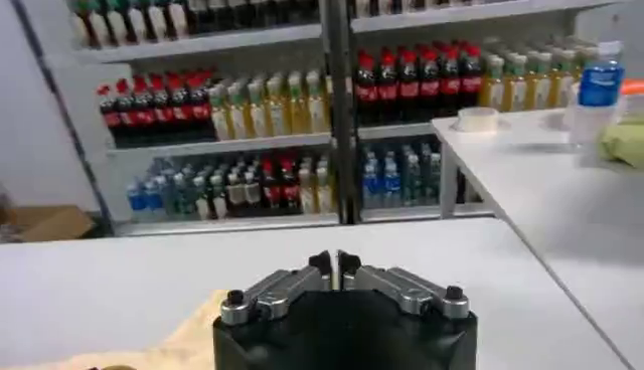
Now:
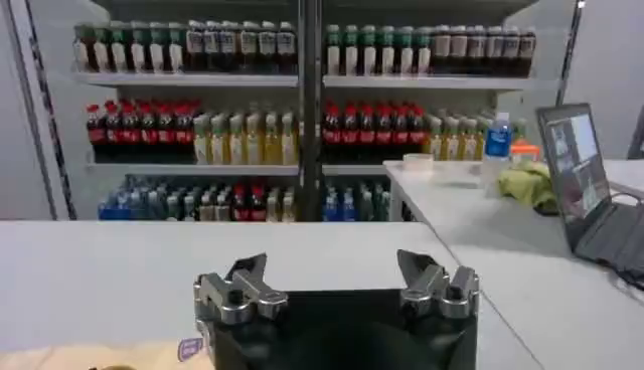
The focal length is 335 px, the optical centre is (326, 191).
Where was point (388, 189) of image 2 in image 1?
[438, 151]
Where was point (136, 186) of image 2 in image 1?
[162, 169]
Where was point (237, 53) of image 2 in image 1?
[247, 5]
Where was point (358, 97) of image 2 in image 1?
[396, 41]
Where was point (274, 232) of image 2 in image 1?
[295, 246]
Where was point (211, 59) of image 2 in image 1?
[218, 17]
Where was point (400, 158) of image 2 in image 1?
[454, 114]
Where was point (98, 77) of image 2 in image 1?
[100, 55]
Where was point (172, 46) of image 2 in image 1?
[172, 7]
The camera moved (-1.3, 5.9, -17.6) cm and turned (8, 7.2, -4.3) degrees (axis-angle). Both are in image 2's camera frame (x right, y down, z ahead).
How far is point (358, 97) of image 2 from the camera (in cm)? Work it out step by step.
In image 1: (396, 41)
Lens distortion: small
Corrected for the turn = (396, 41) rotated by (-8, -7.2, 4.3) degrees = (359, 100)
Disparity in y = 100 − 97 = 3 px, too small to triangulate
Estimated depth ≈ 157.6 cm
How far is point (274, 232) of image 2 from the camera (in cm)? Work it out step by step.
In image 1: (295, 246)
Lens distortion: small
Corrected for the turn = (295, 246) rotated by (-8, -7.2, 4.3) degrees = (244, 293)
Disparity in y = 293 − 232 = 61 px
Pixels from centre = 293 − 191 = 102 px
Depth = (focal length × move down − pixels from centre × move ahead) / disparity = (335 × 5.9 − 102 × (-17.6)) / 61 = (1976.5 − (-1795.2)) / 61 = 3771.7 / 61 = 61.8 cm
